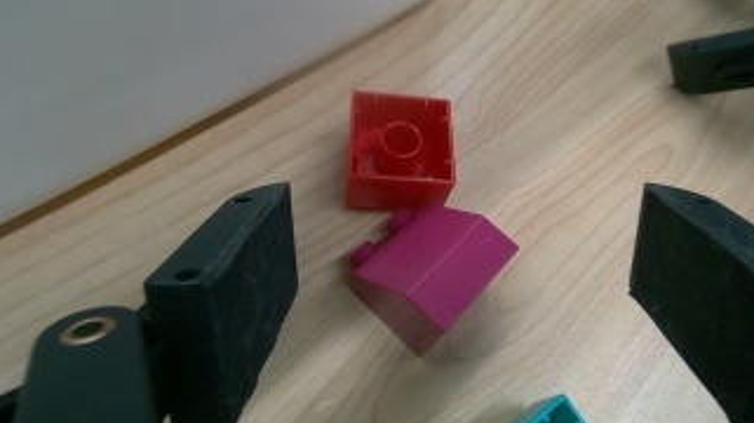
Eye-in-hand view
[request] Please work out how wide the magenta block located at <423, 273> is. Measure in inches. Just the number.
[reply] 1.6
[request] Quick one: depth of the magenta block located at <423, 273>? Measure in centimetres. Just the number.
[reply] 12.6
